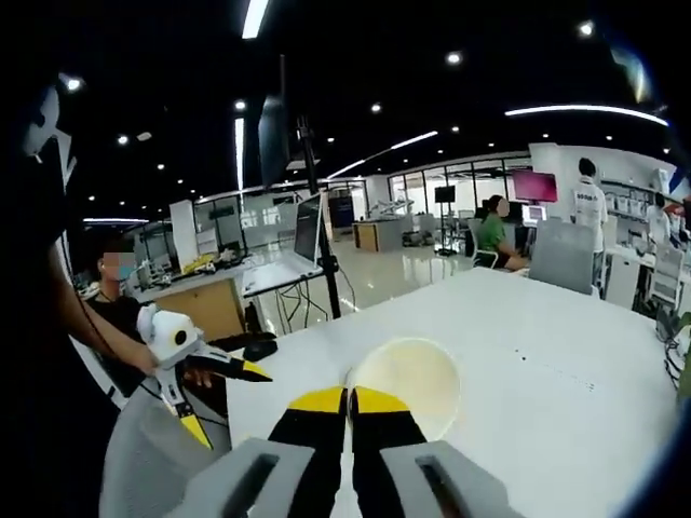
farther one between the spot at pixel <455, 278> and the spot at pixel <478, 412> = spot at pixel <455, 278>
the spot at pixel <485, 322> depth value (cm) = 56.5
viewer distance to the spot at pixel <259, 357> (cm) = 53.5
the spot at pixel <429, 256> distance from viewpoint (cm) = 447.5
lens-to-spot at pixel <393, 236> distance (cm) = 517.4
